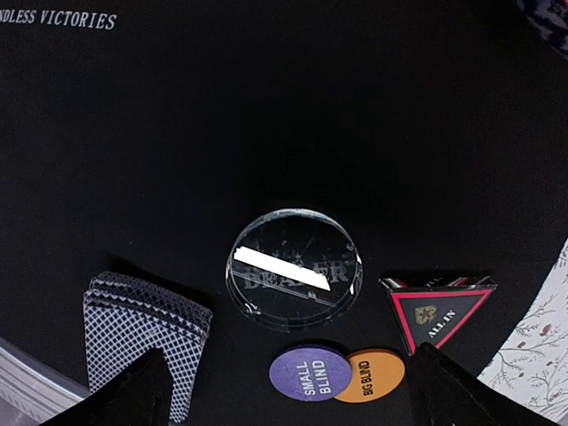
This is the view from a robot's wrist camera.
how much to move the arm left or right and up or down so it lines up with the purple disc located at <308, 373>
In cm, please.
1.1 right / 5.9 down

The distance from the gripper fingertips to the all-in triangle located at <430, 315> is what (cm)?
8.1

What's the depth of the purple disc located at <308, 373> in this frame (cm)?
15.2

